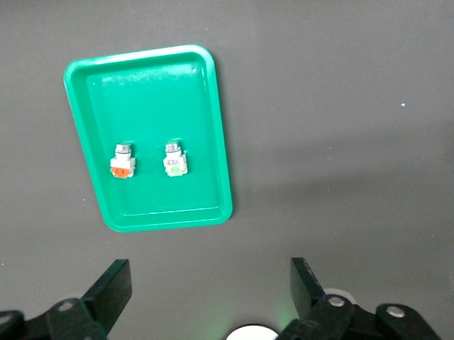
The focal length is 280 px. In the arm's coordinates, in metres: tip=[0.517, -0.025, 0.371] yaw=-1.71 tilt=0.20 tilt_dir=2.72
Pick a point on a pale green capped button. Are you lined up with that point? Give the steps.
Pale green capped button: at (175, 162)
Where the gripper would land: (234, 150)
Error right in the image ~ -0.109 m
Error up in the image ~ -0.016 m
Image right, in the arm's axes = (cos(yaw), sin(yaw)) = (cos(-1.71), sin(-1.71)) = (-0.139, -0.990)
Image up, in the arm's axes = (-sin(yaw), cos(yaw)) = (0.990, -0.139)
Move = error right * image right + error up * image up = -0.109 * (-0.139, -0.990) + (-0.016) * (0.990, -0.139) = (-0.001, 0.110) m
Target = tip + move = (0.517, -0.025) + (-0.001, 0.110) = (0.516, 0.085) m
Distance to move = sqrt((-0.001)**2 + 0.110**2) = 0.110 m
Lined up (within 0.02 m)? 0.110 >= 0.02, so no
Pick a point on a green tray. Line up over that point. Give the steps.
Green tray: at (150, 99)
Where the gripper would land: (234, 150)
Error right in the image ~ -0.154 m
Error up in the image ~ 0.098 m
Image right, in the arm's axes = (cos(yaw), sin(yaw)) = (cos(-1.71), sin(-1.71)) = (-0.139, -0.990)
Image up, in the arm's axes = (-sin(yaw), cos(yaw)) = (0.990, -0.139)
Move = error right * image right + error up * image up = -0.154 * (-0.139, -0.990) + 0.098 * (0.990, -0.139) = (0.118, 0.139) m
Target = tip + move = (0.517, -0.025) + (0.118, 0.139) = (0.635, 0.114) m
Distance to move = sqrt(0.118**2 + 0.139**2) = 0.182 m
Lined up before moving (within 0.02 m)? 0.182 >= 0.02, so no
